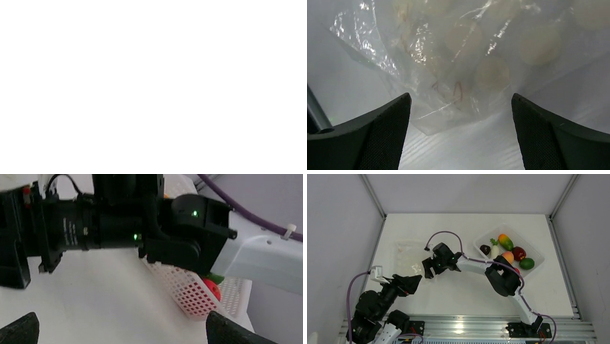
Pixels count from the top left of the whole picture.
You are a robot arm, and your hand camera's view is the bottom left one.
Teleop check — nudging the hand 60 centimeters forward, would it still be short of the tray located at (192, 292)? no
L/R offset to the tray located at (192, 292) from the tips, in cm? Reply in plain English. Looks like 13.6 centimeters to the right.
